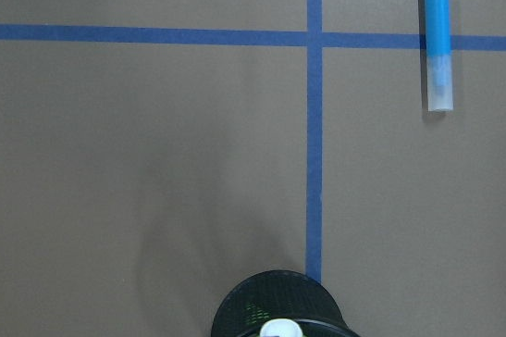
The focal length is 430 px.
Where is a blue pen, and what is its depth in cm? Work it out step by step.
Pixel: (440, 100)
Opposite edges: (426, 11), (449, 10)
Apparent size = √((449 - 426)² + (11 - 10)²) = 23 px
Actual size ≈ 1.4 cm
Depth = focal length · actual size / apparent size = 430 · 1.4 / 23 = 26.2 cm
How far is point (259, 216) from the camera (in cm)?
27.2
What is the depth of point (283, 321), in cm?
17.8
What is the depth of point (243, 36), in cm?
28.0
